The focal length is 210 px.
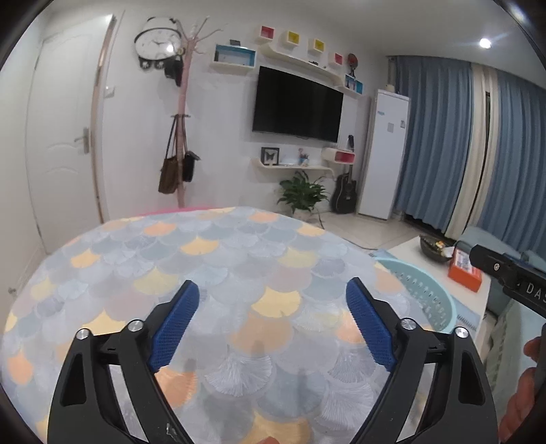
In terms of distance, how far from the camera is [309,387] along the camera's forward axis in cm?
13.2

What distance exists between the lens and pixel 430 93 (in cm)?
176.3

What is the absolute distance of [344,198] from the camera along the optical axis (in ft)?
8.454

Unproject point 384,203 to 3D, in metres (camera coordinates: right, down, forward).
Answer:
(1.447, -0.301, 2.454)

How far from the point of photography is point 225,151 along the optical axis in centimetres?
169.0

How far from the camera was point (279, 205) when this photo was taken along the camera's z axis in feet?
7.308

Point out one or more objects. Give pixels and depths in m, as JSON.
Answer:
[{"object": "fan-patterned cloth", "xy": [212, 273], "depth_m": 0.251}]

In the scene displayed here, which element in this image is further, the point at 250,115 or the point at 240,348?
the point at 250,115

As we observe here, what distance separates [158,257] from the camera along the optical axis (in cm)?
26.3

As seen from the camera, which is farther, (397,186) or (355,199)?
(355,199)

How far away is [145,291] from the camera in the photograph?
0.204 meters

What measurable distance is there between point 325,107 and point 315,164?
2.197 ft

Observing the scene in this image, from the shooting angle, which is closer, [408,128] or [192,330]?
[192,330]

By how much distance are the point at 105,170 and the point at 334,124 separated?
7.487 feet

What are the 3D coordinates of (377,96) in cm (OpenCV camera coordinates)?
(128.1, -159.5, 197.2)

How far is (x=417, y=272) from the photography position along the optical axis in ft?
1.415

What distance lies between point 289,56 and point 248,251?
6.395 feet

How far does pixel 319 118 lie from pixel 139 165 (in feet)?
5.824
